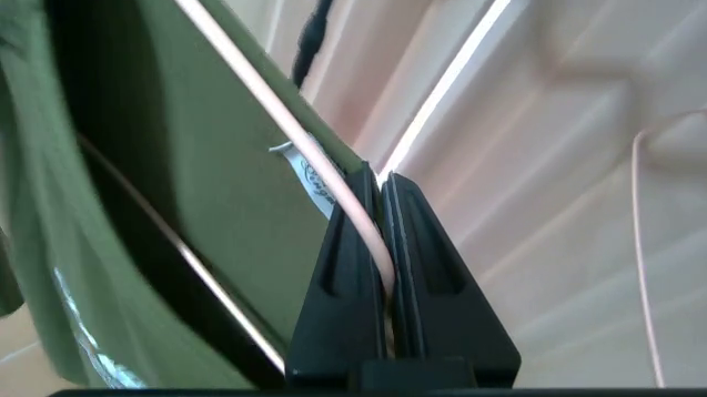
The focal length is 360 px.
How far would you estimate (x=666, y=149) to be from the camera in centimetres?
45.0

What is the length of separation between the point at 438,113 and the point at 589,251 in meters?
0.328

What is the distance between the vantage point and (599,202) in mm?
527

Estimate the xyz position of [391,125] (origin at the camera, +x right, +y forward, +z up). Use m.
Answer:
(0.074, 0.697, 0.140)

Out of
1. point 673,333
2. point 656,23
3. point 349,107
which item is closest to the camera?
point 656,23

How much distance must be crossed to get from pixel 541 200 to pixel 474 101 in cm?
19.2

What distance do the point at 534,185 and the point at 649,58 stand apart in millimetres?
221

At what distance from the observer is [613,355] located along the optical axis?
62.0cm

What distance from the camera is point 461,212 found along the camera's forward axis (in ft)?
2.257

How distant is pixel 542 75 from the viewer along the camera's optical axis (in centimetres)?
50.1

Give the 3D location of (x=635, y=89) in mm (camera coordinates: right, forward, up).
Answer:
(351, 445, 136)

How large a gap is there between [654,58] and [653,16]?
4.7cm

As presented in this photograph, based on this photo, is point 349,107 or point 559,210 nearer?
point 559,210

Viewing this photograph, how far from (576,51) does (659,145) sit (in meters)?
0.159

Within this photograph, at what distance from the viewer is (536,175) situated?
0.568 meters

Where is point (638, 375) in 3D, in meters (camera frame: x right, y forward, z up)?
(0.484, 0.605, -0.300)

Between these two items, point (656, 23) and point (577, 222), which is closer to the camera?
point (656, 23)

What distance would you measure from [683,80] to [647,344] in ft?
1.352

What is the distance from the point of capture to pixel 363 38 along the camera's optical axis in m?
0.667

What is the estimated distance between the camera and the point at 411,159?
70.3 centimetres

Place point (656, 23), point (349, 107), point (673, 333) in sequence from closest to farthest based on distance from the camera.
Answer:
point (656, 23), point (673, 333), point (349, 107)

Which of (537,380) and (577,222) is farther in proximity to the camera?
(537,380)

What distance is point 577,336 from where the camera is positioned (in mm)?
649
